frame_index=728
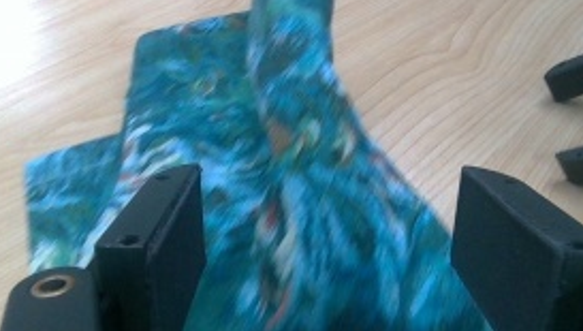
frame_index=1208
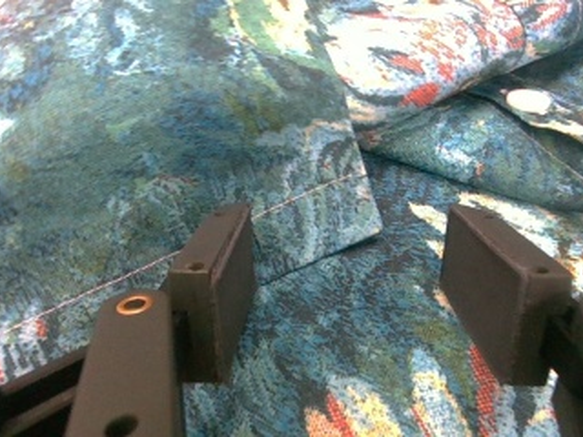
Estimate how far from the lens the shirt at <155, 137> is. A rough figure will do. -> 124 millimetres
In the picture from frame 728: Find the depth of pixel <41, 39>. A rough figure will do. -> 322 millimetres
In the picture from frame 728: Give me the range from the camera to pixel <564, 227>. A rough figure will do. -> 75 millimetres
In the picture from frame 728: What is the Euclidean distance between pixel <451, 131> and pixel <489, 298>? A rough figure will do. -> 200 millimetres
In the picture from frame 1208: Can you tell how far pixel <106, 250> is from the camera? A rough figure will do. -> 120 millimetres
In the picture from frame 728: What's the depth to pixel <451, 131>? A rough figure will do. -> 274 millimetres
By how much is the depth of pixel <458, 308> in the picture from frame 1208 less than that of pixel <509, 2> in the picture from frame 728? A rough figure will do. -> 281 millimetres
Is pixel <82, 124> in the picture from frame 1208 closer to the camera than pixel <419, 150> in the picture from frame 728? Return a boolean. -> True
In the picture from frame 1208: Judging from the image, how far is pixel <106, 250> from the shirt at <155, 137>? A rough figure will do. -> 37 millimetres
